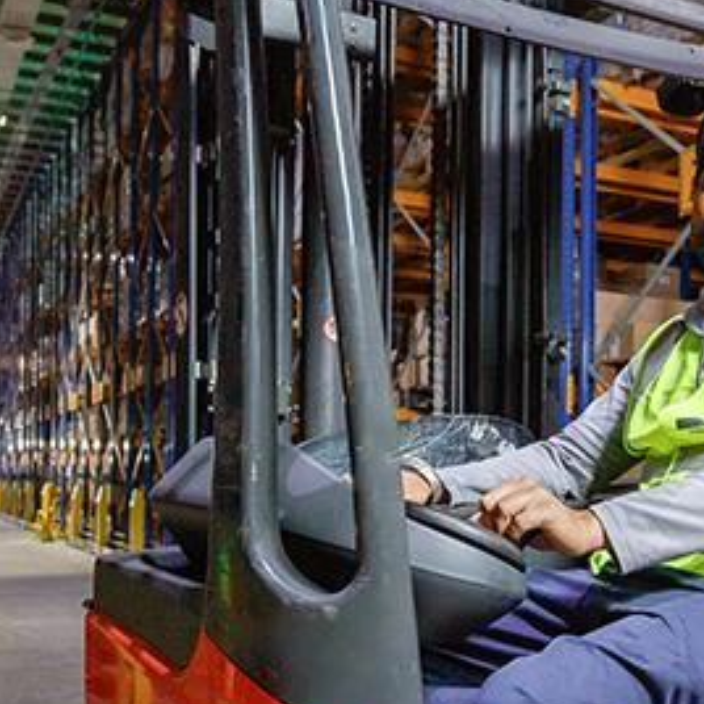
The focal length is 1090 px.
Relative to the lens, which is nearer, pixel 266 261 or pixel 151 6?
pixel 266 261

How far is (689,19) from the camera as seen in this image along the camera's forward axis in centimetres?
230

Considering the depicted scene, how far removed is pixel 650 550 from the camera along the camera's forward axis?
5.41 ft

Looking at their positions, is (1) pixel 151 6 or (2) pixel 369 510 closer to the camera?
(2) pixel 369 510

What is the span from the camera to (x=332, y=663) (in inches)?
45.9

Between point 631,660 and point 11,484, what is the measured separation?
26.9m

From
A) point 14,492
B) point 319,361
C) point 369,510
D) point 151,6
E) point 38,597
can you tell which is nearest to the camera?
point 369,510

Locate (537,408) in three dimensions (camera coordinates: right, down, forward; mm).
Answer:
(536, 166, 3129)

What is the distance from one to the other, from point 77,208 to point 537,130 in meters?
16.5

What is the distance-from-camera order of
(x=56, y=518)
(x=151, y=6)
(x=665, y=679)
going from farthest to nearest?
(x=56, y=518)
(x=151, y=6)
(x=665, y=679)

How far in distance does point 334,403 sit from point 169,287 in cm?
1006

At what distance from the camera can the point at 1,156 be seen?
22.8m

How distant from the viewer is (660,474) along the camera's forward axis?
215 centimetres

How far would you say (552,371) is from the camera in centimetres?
314

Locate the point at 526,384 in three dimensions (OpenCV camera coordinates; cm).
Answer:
(51, 10, 316)

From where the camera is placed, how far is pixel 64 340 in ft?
64.7

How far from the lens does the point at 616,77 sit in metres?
6.23

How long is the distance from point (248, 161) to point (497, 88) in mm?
1932

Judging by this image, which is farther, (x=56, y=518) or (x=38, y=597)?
(x=56, y=518)

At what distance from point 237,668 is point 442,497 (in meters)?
0.92

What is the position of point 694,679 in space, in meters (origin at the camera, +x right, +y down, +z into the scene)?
(0.49, 0.47, 1.50)

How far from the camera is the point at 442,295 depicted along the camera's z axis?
3.33m

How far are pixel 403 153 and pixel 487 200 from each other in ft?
12.9
